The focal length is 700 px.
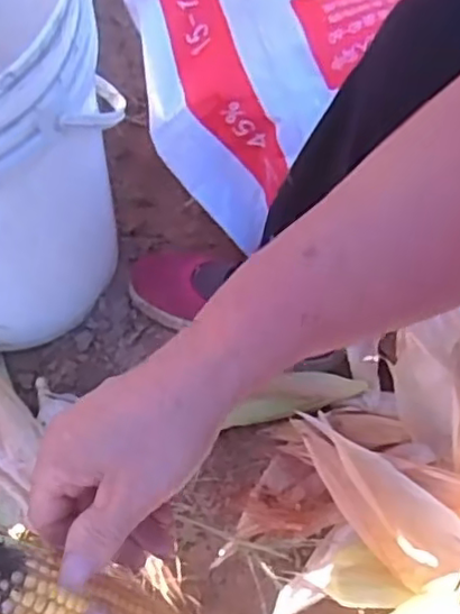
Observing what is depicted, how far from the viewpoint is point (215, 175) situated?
771mm

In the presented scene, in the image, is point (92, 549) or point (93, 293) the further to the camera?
point (93, 293)

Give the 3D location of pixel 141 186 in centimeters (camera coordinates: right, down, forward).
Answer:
(-11.9, -14.8, 96.0)

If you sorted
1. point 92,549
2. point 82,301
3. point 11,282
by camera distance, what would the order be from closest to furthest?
point 92,549
point 11,282
point 82,301

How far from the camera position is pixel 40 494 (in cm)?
31.6

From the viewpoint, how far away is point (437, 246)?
30.9 centimetres

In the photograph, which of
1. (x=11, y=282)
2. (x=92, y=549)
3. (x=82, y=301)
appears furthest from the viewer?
(x=82, y=301)

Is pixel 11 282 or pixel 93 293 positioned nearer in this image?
pixel 11 282

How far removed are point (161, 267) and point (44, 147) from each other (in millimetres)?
275

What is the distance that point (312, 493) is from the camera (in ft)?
2.264

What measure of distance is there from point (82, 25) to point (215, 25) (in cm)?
20.7

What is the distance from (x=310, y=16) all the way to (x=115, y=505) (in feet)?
1.811

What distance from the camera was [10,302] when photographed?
0.725m

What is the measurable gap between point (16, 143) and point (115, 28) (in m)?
0.515

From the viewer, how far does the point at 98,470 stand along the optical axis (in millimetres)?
308

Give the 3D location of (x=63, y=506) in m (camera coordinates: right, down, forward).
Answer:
(-0.081, 0.096, 0.320)

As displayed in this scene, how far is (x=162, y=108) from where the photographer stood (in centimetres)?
75.2

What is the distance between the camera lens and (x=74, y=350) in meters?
0.829

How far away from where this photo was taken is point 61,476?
0.311 meters

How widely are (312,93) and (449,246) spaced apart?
1.416 feet

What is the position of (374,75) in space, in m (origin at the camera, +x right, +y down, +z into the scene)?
(0.084, -0.132, 0.469)

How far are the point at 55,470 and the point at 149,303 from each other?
1.682 ft
